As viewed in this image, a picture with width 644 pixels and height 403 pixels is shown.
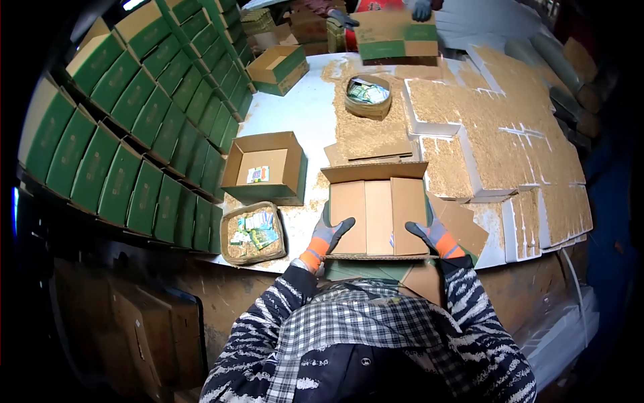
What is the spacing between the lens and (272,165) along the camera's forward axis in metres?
0.717

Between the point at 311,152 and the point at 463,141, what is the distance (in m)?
0.586

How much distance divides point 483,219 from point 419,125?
44.1cm

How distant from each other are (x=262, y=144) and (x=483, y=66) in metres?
1.227

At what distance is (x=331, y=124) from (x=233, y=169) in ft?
1.436

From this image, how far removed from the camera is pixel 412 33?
70.5cm

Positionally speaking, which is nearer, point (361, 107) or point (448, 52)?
point (361, 107)

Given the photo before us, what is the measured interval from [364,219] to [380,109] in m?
0.472

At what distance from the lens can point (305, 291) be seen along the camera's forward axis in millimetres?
430

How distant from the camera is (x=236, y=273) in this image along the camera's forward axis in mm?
1427

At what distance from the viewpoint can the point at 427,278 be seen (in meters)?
0.505

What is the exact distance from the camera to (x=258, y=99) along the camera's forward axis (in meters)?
0.974

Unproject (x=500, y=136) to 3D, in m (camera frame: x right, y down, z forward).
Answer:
(0.657, -0.243, 0.565)

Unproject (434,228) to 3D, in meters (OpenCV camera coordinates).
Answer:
(0.241, 0.069, 0.433)

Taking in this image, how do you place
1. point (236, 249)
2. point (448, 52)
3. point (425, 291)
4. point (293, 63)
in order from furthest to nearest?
point (448, 52) → point (293, 63) → point (236, 249) → point (425, 291)

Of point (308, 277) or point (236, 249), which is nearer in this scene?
point (308, 277)

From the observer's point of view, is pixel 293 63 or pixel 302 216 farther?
pixel 293 63

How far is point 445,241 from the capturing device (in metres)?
0.417

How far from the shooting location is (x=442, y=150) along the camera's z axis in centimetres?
65.7

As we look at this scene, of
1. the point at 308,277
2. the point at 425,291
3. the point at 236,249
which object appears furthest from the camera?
the point at 236,249

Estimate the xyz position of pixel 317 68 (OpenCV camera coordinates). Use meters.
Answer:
(-0.076, -0.721, 0.980)

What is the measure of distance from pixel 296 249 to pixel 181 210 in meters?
0.412

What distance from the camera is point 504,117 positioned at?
0.593 metres
